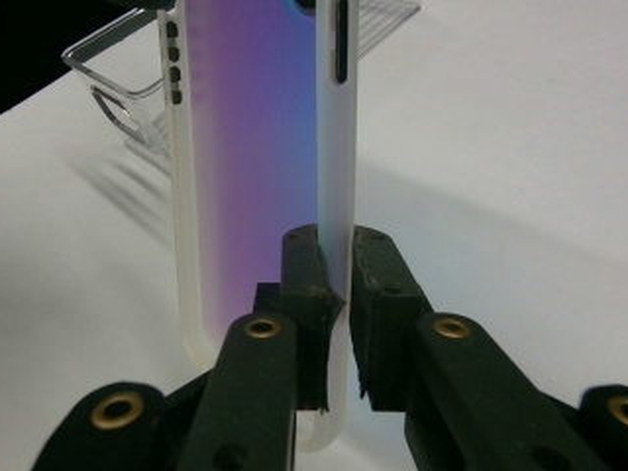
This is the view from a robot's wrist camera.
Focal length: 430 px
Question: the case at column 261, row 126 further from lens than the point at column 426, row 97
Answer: no

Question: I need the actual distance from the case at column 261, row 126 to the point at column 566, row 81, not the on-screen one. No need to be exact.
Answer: 9 inches

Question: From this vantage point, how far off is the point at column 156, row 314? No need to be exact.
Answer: 8 inches

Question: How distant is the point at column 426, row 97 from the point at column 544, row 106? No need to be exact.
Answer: 3 inches

